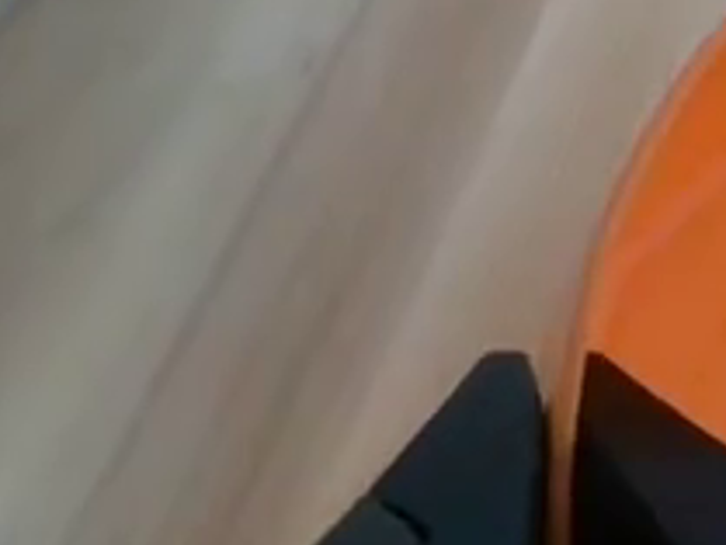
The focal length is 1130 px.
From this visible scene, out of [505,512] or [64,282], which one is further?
[64,282]

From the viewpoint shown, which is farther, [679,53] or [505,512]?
[679,53]

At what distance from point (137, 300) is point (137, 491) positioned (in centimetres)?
3.1

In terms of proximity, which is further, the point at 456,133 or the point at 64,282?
the point at 456,133

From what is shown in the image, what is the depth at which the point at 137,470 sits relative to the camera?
18.3 centimetres

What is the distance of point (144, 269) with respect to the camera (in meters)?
0.193

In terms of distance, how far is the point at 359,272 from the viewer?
0.201 meters

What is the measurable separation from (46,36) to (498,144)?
8.5 centimetres

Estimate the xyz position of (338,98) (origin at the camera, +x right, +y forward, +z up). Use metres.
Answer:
(-0.004, 0.211, 0.033)

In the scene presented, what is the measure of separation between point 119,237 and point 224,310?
0.021 metres

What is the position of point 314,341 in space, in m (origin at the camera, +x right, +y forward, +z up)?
(-0.008, 0.196, -0.012)

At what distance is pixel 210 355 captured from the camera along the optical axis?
0.191m

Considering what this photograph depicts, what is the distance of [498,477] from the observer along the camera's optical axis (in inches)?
3.09

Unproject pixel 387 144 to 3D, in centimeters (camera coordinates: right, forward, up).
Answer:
(0.5, 21.1, 2.4)

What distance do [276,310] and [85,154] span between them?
0.043 meters

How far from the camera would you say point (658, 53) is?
0.232 metres

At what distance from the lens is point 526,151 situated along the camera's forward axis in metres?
0.217

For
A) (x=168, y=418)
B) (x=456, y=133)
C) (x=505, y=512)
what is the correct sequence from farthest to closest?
(x=456, y=133) → (x=168, y=418) → (x=505, y=512)

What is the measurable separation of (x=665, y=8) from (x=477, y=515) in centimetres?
18.8

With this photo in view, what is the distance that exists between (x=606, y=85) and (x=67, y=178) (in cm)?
10.7

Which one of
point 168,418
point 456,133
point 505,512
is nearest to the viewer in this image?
point 505,512

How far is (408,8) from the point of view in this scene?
221mm

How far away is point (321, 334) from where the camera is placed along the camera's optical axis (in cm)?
19.7
